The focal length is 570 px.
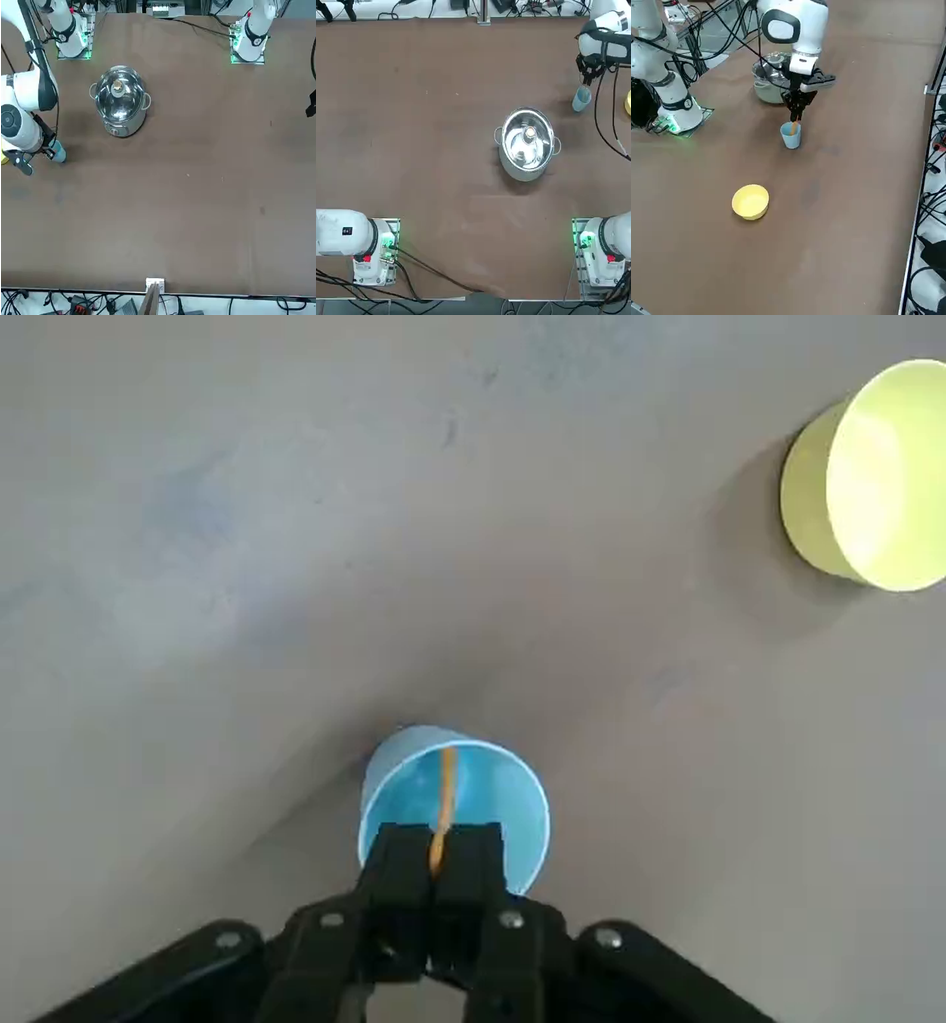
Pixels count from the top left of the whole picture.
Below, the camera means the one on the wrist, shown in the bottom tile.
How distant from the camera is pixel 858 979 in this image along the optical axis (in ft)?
1.350

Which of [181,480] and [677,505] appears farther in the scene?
[677,505]

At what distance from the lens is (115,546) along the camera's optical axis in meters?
0.245

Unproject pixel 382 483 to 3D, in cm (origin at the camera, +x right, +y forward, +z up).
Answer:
(-4.5, 27.1, 9.1)

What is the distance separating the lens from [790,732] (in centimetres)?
36.0

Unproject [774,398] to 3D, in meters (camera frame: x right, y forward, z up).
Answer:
(0.168, 0.322, 0.158)

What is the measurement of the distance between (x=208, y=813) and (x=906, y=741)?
440 mm

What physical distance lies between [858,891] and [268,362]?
19.11 inches

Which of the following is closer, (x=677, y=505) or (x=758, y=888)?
(x=677, y=505)

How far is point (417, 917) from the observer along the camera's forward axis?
107 mm

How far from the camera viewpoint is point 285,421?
0.840ft

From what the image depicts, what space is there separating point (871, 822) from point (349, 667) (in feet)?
1.208

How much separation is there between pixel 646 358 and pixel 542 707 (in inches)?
7.56

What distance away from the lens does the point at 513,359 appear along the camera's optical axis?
0.280m

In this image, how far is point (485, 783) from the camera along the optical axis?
0.282 meters

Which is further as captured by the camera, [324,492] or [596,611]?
[596,611]

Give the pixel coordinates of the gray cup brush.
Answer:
(447, 791)

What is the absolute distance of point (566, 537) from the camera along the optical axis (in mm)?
300
